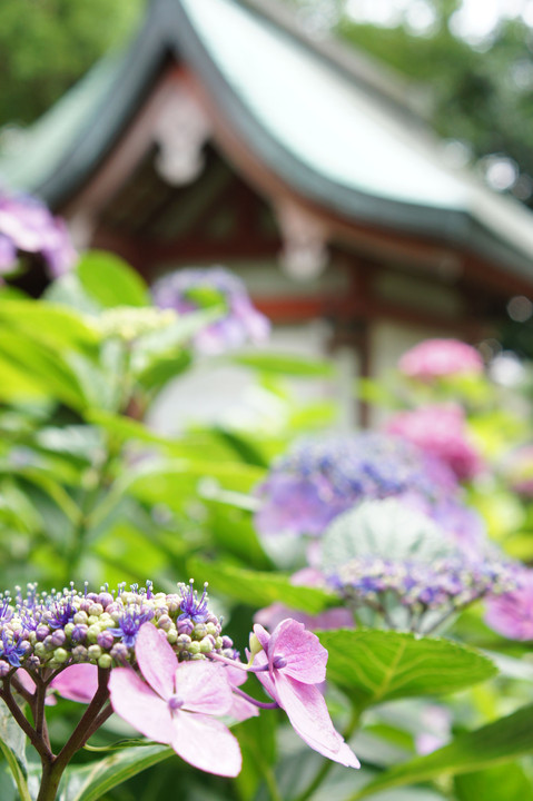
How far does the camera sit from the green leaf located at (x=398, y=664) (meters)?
0.520m
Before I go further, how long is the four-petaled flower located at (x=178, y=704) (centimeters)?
4.7cm
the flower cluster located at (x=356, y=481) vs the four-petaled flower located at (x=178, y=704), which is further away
the flower cluster
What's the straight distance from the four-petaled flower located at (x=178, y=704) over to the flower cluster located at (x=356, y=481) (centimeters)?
29.6cm
